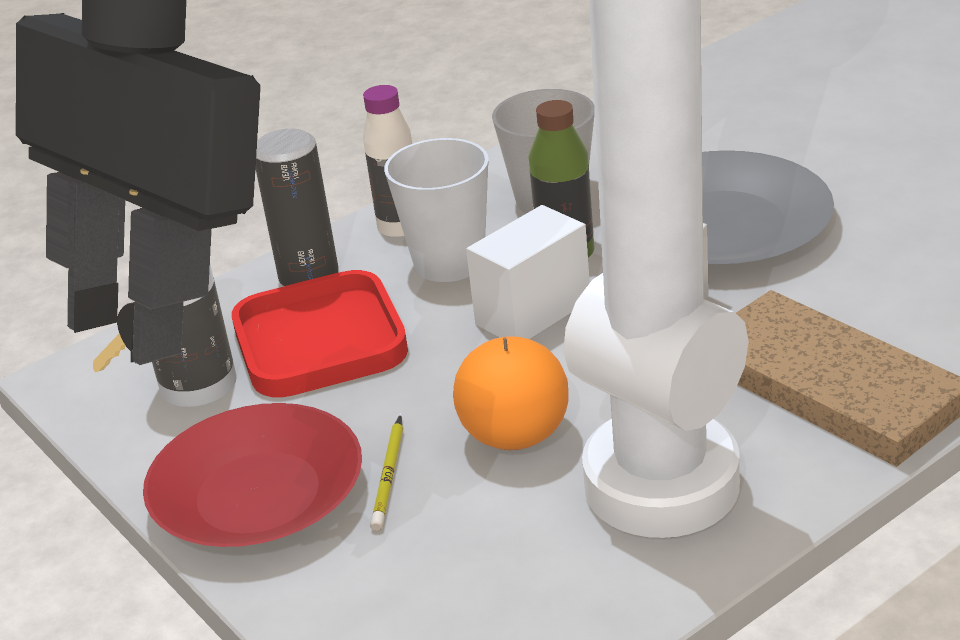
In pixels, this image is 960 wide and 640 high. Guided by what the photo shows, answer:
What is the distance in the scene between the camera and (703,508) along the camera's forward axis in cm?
103.6

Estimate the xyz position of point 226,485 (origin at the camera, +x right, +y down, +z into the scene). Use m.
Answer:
(-0.184, 0.120, 1.134)

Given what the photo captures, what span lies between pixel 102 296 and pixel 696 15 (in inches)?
14.65

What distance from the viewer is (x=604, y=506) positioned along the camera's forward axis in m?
1.053

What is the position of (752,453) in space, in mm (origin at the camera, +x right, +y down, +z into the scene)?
(193, 95, 1111)

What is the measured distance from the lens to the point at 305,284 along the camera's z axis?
51.99 inches

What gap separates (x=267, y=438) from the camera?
3.826 ft

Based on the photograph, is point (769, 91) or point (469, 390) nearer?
point (469, 390)

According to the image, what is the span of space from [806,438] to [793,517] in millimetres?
85

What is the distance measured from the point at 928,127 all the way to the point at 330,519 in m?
0.720

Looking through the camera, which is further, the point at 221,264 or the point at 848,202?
the point at 221,264

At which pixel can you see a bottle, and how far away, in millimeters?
[381,147], 1353 millimeters

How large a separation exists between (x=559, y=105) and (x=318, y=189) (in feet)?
0.692

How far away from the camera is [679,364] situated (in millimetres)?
964

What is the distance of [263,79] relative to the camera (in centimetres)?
379.0

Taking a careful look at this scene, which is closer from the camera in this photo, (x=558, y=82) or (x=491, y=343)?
(x=491, y=343)

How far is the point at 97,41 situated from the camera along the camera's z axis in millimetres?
636

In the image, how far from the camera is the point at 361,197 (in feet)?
10.722

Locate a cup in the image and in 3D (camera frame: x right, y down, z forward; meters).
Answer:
(440, 209), at (-0.032, -0.090, 1.282)
